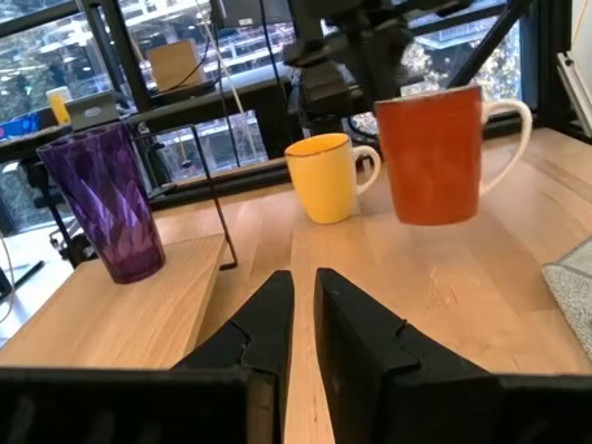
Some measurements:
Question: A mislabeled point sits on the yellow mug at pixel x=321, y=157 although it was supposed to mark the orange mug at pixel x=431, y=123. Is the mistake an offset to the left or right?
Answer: left

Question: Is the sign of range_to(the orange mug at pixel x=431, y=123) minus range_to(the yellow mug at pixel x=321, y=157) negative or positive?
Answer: negative

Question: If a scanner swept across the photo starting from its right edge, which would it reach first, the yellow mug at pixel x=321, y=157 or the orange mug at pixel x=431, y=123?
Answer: the orange mug

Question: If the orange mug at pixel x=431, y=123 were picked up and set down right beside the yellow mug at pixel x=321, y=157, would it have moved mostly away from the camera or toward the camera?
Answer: away from the camera

